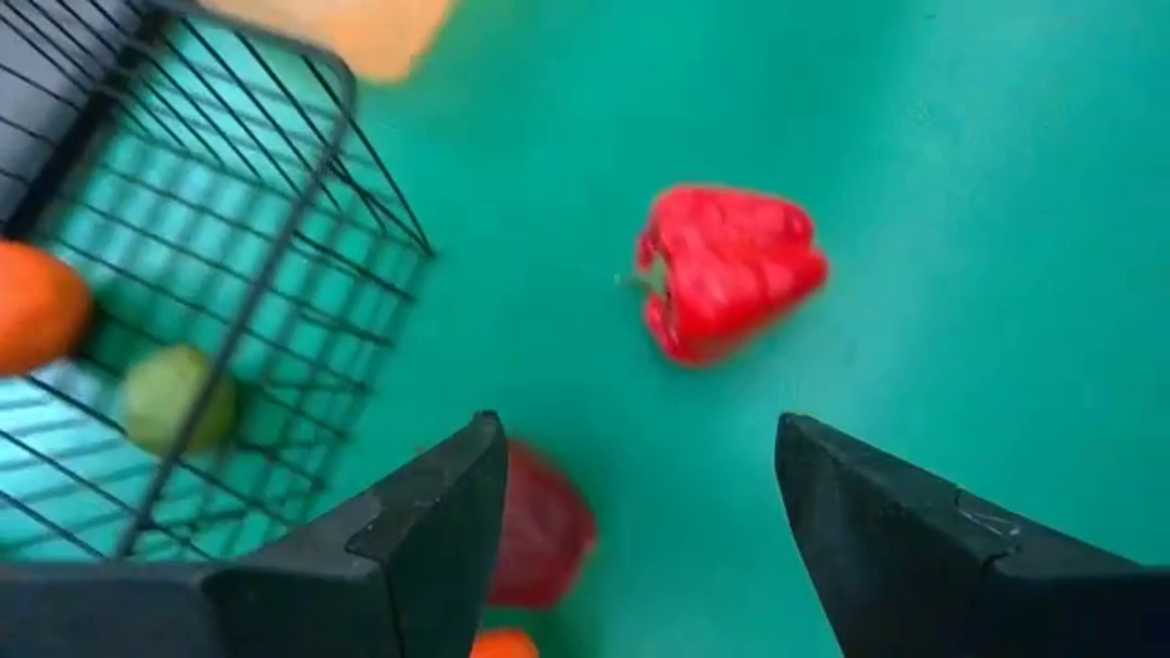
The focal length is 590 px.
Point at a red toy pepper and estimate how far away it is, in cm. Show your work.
Location: (733, 265)
Edge pixels: (644, 310), (793, 205)
Apparent size = √((793 - 644)² + (310 - 205)²) = 182 px
True size ≈ 7.4 cm
Depth = focal length × true size / apparent size = 590 × 7.4 / 182 = 24.0 cm
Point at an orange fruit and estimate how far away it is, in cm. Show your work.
Location: (46, 300)
Edge pixels: (46, 253), (46, 364)
Apparent size = 364 - 253 = 111 px
True size ≈ 5.7 cm
Depth = focal length × true size / apparent size = 590 × 5.7 / 111 = 30.3 cm
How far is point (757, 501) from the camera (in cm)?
25.9
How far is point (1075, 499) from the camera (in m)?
0.239
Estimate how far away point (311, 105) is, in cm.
33.8
